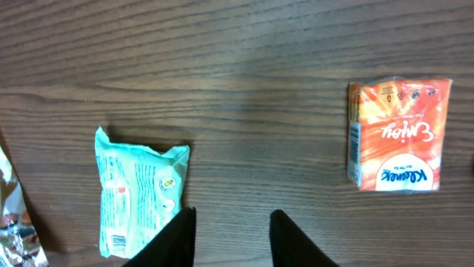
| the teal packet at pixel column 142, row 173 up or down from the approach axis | down |
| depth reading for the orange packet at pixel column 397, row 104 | 152 millimeters |
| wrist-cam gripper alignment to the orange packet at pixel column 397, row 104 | right: 103 millimeters, then up: 24 millimeters |
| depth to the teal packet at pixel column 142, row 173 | 189 millimeters |
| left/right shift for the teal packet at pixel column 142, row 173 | left: 73 millimeters |
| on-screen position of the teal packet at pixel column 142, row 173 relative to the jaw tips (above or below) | above |
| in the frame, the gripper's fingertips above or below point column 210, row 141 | below |
